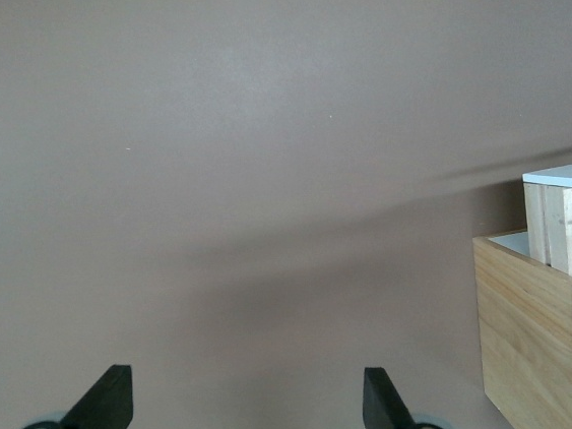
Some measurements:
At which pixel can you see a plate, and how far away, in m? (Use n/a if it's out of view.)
n/a
Depth to the box, please. In m, please. Digits only. (Use n/a if it's out of view.)
0.492
Estimate the camera's range to the spot at pixel (x=263, y=322). In m, please. Digits only.
0.596
does the camera sit more than 1 meter from the spot at pixel (x=119, y=335)
Nope.
